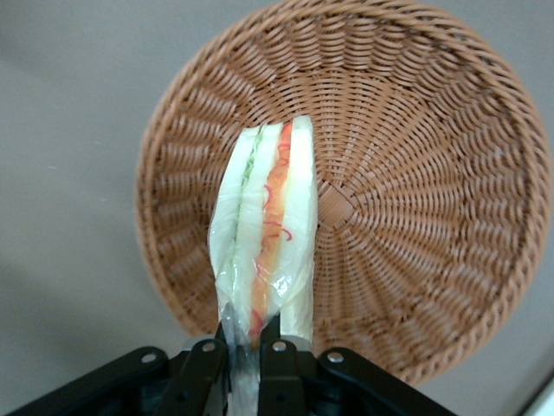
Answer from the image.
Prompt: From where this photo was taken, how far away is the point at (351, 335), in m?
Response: 0.288 m.

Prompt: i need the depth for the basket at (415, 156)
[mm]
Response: 264 mm.

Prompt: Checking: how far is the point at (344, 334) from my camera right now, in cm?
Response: 29.0 cm.

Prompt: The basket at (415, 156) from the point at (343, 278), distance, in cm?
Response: 11.6 cm.

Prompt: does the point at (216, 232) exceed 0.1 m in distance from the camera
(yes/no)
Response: Yes.

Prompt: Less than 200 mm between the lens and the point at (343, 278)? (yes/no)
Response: No.

